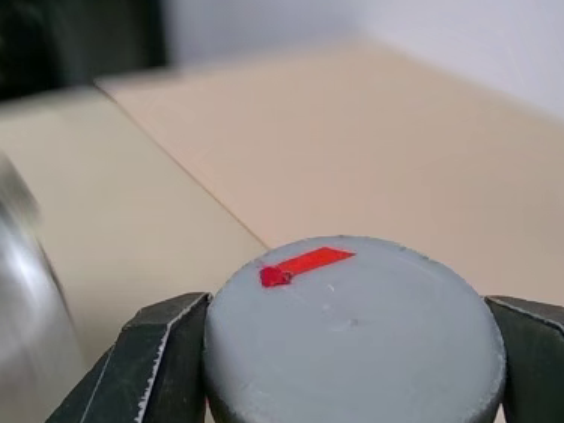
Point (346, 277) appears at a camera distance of 10.3 centimeters.
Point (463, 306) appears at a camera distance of 9.6 centimeters.
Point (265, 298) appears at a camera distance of 9.8 centimeters.
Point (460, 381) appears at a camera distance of 8.2 centimeters.
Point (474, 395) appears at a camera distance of 8.0 centimeters.
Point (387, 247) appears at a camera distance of 11.2 centimeters.
